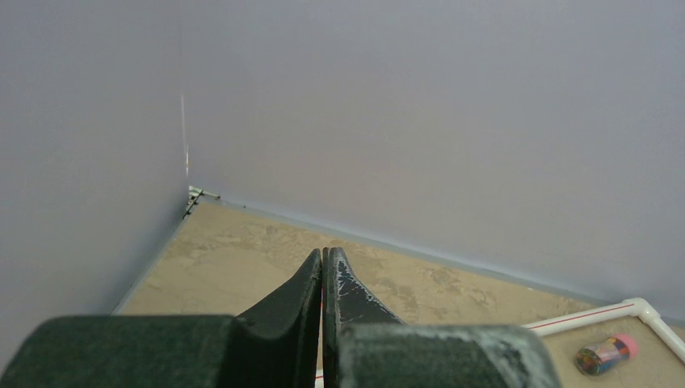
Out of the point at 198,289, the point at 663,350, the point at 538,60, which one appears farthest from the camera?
the point at 663,350

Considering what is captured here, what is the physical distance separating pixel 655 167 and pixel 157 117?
30.17 inches

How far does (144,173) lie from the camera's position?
0.521 metres

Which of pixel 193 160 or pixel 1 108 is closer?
pixel 1 108

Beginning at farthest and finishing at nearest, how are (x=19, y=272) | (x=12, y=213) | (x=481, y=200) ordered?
(x=481, y=200), (x=19, y=272), (x=12, y=213)

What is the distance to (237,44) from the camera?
502 mm

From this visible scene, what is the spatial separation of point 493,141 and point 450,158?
0.070m

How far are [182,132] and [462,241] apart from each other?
1.835ft

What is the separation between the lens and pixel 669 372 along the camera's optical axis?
0.627 metres

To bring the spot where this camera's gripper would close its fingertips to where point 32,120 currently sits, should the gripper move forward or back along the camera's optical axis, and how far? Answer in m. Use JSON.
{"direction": "forward", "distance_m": 0.165}

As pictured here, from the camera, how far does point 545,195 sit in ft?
1.940

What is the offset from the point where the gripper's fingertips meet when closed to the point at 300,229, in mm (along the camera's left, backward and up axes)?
(86, -534, -37)

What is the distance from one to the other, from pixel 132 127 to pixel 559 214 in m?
0.693

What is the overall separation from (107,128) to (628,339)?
2.911 feet

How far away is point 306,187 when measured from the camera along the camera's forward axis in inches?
25.73

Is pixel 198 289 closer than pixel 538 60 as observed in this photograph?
No

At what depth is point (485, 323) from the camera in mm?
618

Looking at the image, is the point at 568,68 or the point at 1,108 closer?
the point at 1,108

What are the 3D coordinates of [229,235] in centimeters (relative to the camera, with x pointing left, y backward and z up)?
(21.5, -63.1, -6.9)

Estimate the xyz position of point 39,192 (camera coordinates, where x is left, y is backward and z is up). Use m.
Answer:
(0.307, -0.341, 0.005)

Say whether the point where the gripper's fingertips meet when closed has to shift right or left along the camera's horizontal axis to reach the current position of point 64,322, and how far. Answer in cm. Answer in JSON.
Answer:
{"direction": "left", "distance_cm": 1.8}

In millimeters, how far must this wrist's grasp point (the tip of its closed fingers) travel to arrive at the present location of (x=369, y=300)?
60

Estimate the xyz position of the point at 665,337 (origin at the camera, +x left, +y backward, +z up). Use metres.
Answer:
(-0.624, -0.676, -0.275)

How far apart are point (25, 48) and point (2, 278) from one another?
21.3cm

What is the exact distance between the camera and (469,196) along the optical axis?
2.017 feet

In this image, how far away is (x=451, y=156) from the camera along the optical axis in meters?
0.569

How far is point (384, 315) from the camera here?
0.256ft
